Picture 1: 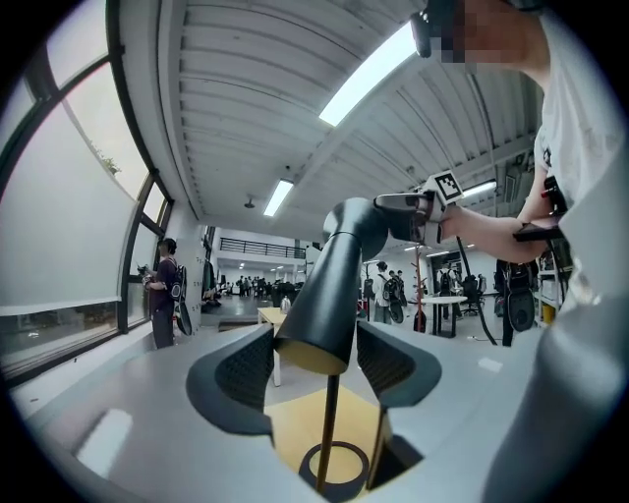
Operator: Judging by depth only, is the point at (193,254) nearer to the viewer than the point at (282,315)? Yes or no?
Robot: No.
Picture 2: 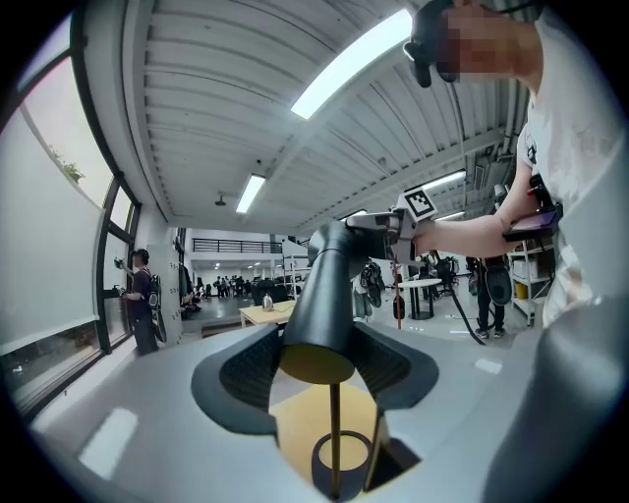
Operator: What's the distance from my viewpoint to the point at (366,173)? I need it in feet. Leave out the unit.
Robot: 8.2
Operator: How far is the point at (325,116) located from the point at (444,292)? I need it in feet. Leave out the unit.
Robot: 19.7
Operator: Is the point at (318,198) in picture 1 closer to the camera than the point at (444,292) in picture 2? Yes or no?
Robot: Yes.
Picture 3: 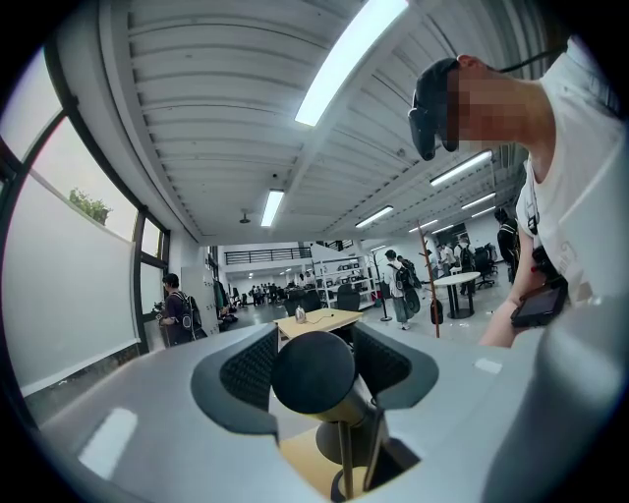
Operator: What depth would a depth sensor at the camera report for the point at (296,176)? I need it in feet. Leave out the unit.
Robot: 6.3
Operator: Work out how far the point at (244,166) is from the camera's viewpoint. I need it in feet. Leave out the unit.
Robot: 5.8
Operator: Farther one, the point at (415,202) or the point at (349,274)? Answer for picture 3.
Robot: point at (349,274)
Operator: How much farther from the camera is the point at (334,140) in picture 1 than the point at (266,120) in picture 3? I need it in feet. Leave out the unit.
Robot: 0.9
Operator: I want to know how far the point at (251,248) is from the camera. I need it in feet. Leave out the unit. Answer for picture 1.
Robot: 18.3
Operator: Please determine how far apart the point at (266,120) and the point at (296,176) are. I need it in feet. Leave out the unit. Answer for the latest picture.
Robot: 2.7
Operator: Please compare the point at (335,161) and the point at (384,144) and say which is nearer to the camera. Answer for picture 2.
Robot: point at (384,144)
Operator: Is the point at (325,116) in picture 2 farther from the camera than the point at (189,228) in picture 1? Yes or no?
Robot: No.
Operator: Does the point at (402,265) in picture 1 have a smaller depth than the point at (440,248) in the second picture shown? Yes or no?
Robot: No.
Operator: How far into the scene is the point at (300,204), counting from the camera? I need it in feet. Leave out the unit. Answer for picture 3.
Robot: 10.2
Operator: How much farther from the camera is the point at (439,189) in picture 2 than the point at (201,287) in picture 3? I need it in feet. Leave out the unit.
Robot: 2.6
